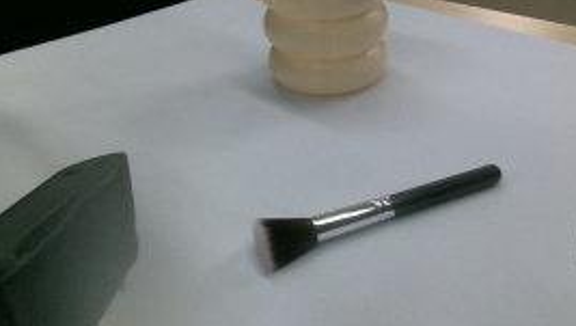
Input: Of point 61,260 and the cream ribbed cup at 324,18, which is a longer way from the camera?
Output: The cream ribbed cup at 324,18
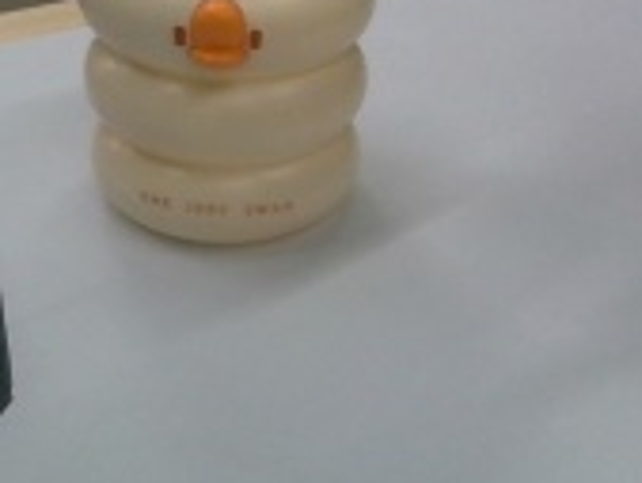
Input: Of point 1,66 and the holder at 222,77, which is a longer way from the camera?
Output: Point 1,66
